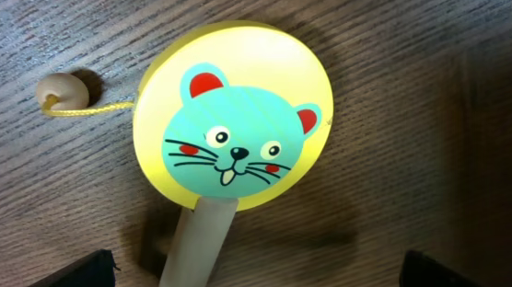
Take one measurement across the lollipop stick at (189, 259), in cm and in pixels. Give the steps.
True size ≈ 1.4 cm
Opposite edges: (170, 251), (211, 268)
Size in pixels = √((211 − 170)² + (268 − 251)²) = 44 px
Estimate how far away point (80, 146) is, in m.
0.09
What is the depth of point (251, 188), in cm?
8.4
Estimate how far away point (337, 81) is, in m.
0.09
